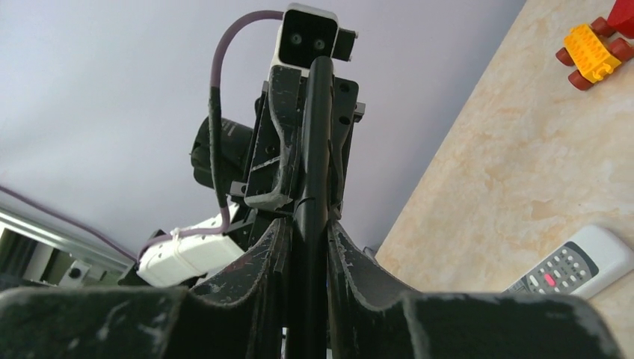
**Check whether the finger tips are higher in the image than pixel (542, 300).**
Yes

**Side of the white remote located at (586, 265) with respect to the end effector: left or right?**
Right

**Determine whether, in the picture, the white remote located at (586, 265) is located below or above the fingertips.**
Below

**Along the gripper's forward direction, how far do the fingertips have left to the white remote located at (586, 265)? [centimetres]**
5.3 cm

